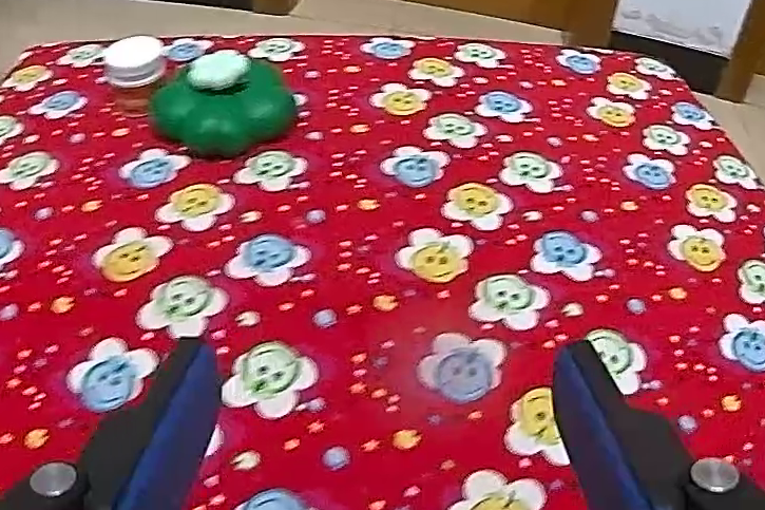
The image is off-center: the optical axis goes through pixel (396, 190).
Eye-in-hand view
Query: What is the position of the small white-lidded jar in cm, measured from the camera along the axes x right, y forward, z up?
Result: (-16.9, 39.6, 7.5)
